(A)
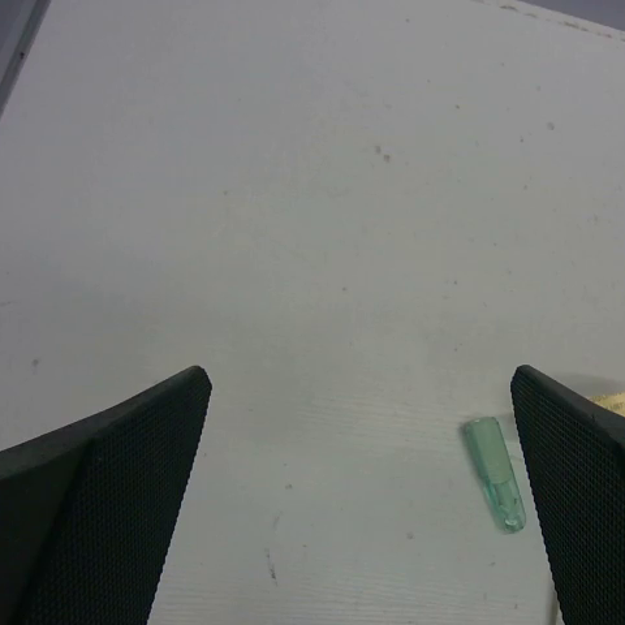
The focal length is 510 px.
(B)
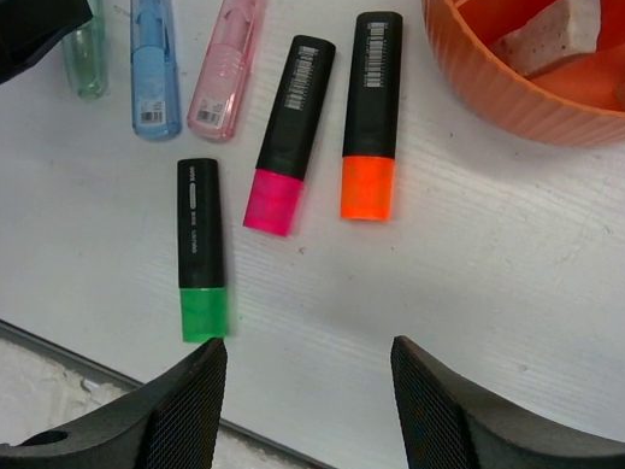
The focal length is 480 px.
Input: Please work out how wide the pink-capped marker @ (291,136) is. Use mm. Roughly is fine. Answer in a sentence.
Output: It measures about 26 millimeters.
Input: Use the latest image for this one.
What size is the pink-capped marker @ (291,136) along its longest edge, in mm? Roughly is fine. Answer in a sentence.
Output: I make the pink-capped marker @ (291,136) about 104 millimeters.
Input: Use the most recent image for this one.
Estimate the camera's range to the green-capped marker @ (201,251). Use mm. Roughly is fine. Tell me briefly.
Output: 267 millimeters or so.
